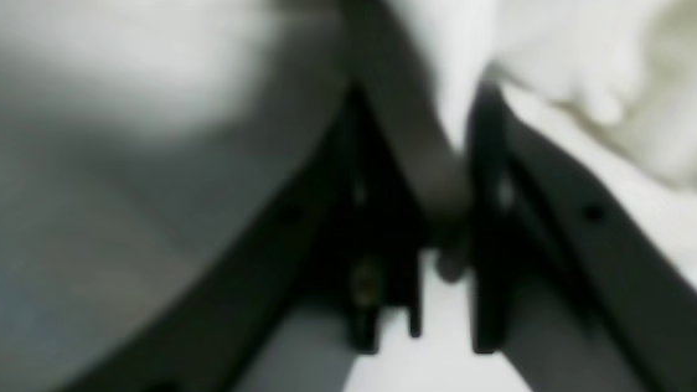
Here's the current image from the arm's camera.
The depth of pixel (145,359) is 6.5 cm.
The depth of pixel (266,284) is 7.4 cm.
The depth of pixel (151,370) is 6.4 cm.
